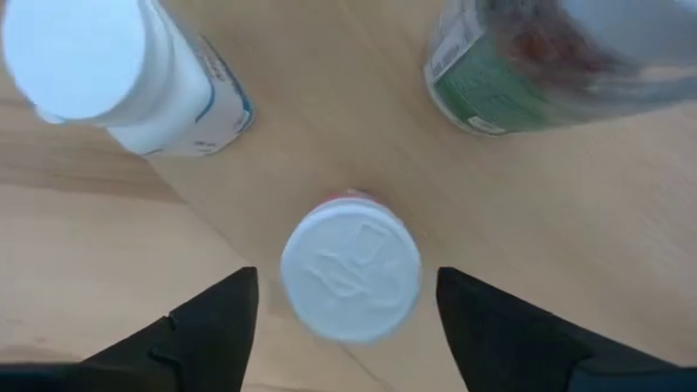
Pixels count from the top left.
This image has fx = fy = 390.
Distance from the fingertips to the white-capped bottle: 6 millimetres.
